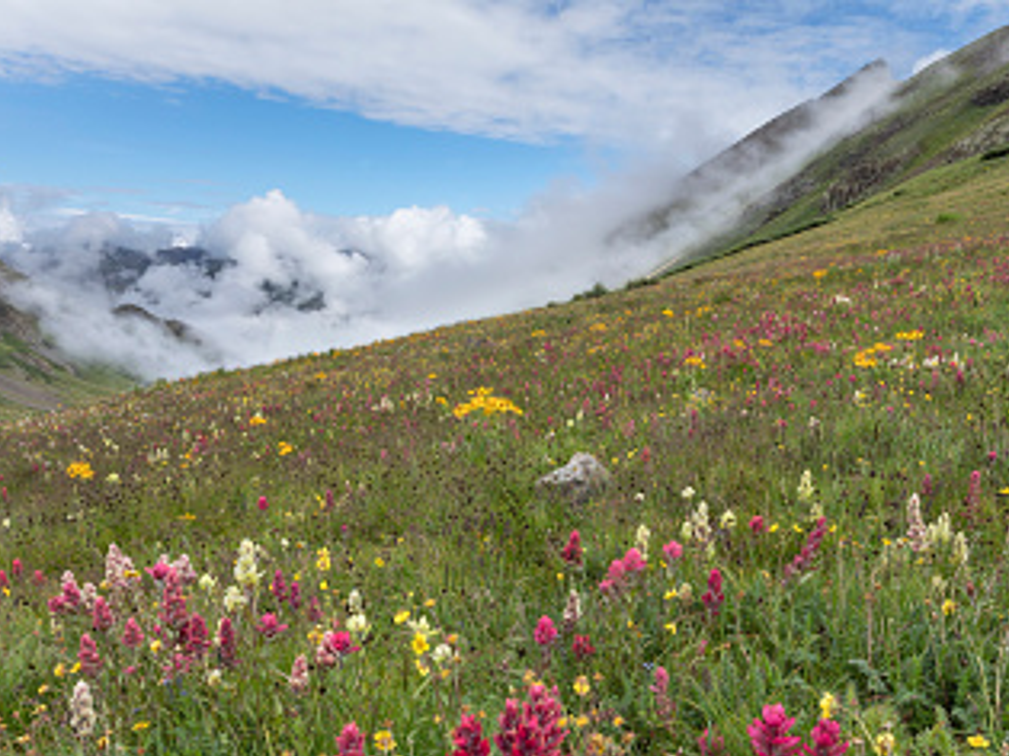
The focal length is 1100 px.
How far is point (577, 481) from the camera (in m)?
4.865
